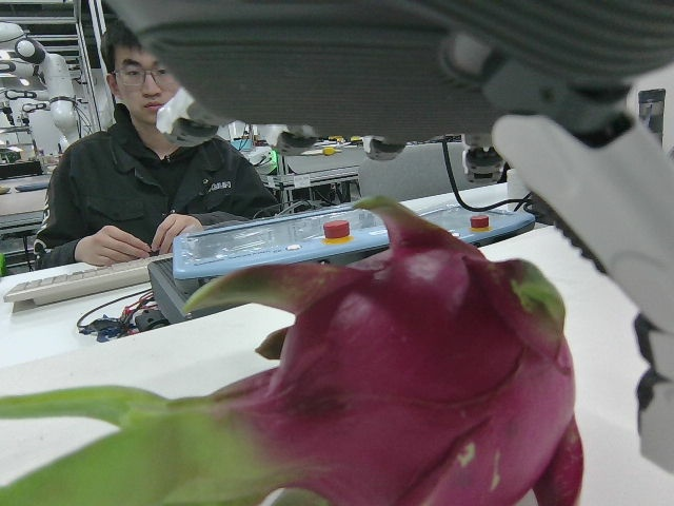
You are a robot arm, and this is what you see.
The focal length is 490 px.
<question>what is distance of the fruit at (421, 359) to the camera
Roughly is fine.</question>
<answer>138mm or so.</answer>
<question>Give a pixel on the seated person, and its distance along the optical axis in mm.</question>
<answer>(127, 179), 1171mm</answer>
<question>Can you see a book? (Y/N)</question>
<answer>N.</answer>
